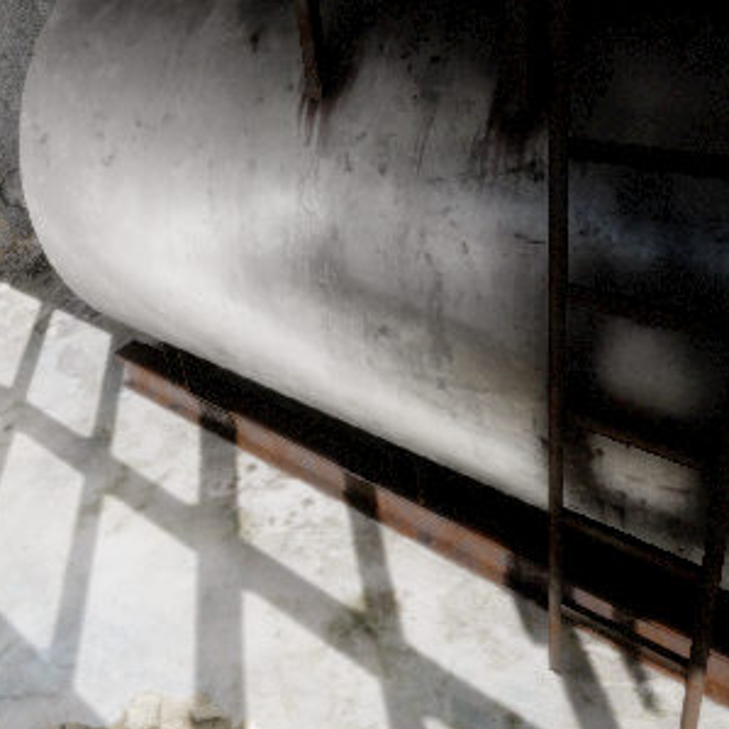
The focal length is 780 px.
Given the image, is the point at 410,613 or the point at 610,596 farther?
the point at 410,613

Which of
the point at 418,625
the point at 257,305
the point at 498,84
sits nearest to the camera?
the point at 498,84

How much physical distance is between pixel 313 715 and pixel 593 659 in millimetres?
1559

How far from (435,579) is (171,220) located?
2773 millimetres

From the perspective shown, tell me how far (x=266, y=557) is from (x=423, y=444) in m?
1.58

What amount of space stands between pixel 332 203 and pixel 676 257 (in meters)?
1.52

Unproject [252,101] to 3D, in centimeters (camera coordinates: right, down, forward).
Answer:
(-61, -144, 405)

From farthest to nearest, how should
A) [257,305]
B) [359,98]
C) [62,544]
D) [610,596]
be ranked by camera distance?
[62,544], [610,596], [257,305], [359,98]

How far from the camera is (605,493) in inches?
153

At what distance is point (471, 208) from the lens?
137 inches

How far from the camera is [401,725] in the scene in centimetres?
467

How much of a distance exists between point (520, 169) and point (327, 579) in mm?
3107

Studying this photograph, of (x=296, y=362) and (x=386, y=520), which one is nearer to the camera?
(x=296, y=362)

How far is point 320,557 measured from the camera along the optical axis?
217 inches

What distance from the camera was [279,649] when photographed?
5015 mm

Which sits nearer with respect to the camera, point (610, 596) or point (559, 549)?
point (559, 549)

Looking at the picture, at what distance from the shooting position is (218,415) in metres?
6.42

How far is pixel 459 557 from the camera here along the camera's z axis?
5.43 m

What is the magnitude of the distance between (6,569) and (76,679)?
1.11 m

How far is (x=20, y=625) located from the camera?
518 cm

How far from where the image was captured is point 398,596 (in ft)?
17.3

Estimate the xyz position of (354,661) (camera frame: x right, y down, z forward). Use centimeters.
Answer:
(-12, 167, 495)

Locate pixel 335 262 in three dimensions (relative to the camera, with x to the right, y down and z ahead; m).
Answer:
(-0.16, -0.53, 3.96)
